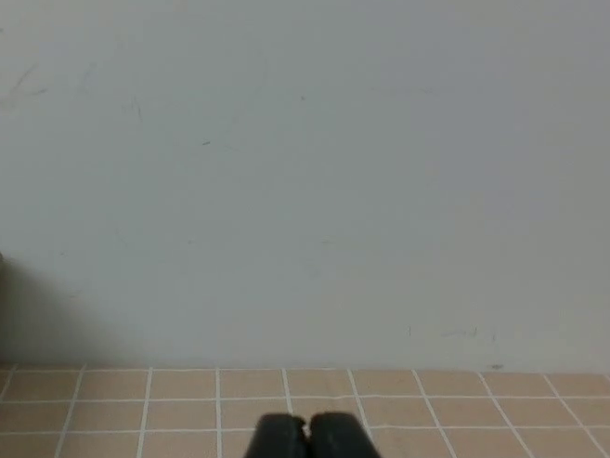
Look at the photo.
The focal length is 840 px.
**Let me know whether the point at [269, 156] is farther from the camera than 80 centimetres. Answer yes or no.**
no

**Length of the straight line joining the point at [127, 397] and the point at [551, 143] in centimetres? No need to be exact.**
33 centimetres

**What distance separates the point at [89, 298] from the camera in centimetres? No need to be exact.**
59 centimetres

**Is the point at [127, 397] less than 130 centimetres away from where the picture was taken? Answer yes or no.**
yes

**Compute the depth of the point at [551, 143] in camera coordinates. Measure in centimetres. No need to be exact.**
58 centimetres

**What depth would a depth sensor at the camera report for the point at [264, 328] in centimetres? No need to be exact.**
61 centimetres

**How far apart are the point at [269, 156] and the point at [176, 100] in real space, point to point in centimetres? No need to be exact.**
7 centimetres

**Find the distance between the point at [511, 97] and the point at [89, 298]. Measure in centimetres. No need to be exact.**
32 centimetres

